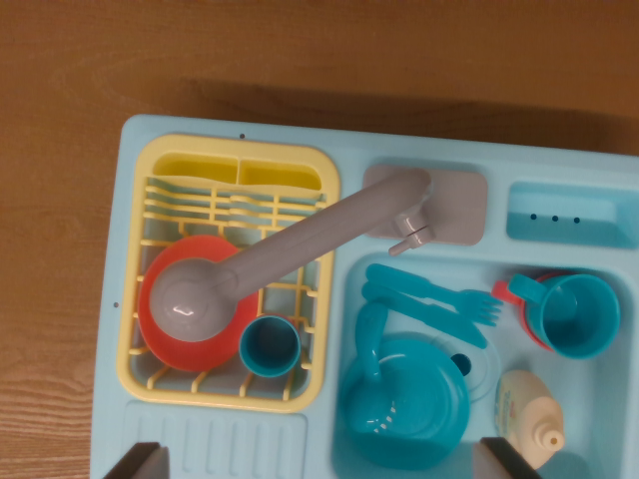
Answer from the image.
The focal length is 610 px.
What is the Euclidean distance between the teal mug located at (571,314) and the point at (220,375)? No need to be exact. Around 0.26 m.
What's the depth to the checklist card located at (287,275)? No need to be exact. Not in frame.
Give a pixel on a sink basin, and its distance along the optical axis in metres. (599,419), 0.46 m
